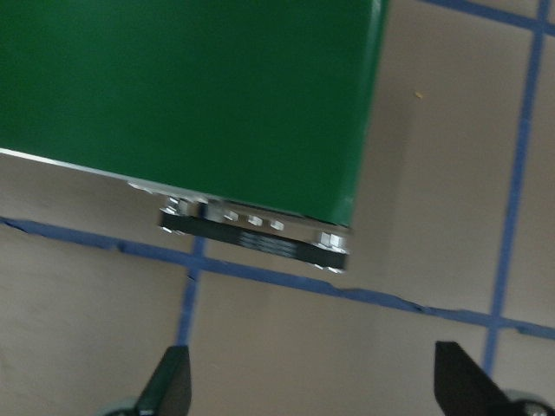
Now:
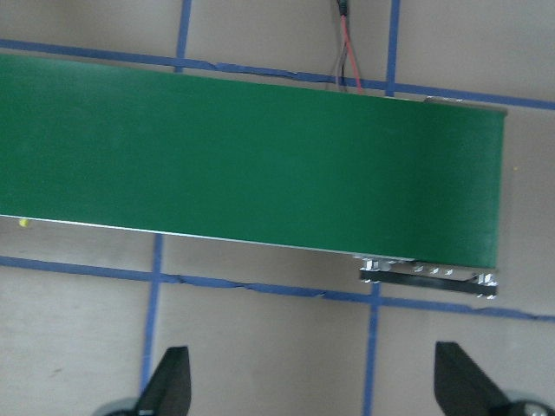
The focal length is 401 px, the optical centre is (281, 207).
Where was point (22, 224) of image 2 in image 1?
out of view
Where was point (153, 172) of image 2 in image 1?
out of view
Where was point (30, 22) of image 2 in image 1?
out of view
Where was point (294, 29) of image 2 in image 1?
out of view
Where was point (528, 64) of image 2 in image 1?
out of view
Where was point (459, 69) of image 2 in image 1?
out of view
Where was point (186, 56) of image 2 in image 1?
out of view
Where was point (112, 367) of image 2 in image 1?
out of view
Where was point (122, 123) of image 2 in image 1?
out of view
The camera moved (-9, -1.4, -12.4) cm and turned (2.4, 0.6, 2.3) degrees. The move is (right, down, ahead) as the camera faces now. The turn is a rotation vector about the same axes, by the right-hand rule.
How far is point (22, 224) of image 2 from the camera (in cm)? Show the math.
In image 1: out of view, so can't triangulate
Estimated depth ≈ 43.5 cm
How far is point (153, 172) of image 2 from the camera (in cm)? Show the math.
In image 1: out of view, so can't triangulate
Estimated depth ≈ 36.5 cm
